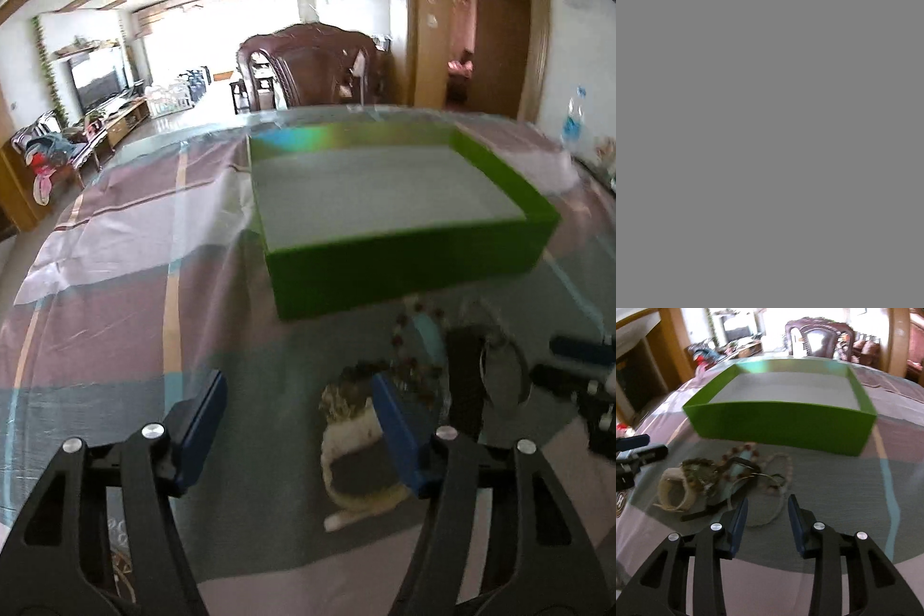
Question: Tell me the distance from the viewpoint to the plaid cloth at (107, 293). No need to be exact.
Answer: approximately 25 centimeters

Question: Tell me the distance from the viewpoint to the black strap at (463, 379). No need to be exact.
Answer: approximately 16 centimeters

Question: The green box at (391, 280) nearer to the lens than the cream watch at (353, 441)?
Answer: nope

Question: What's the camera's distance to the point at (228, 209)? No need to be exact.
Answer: approximately 30 centimeters

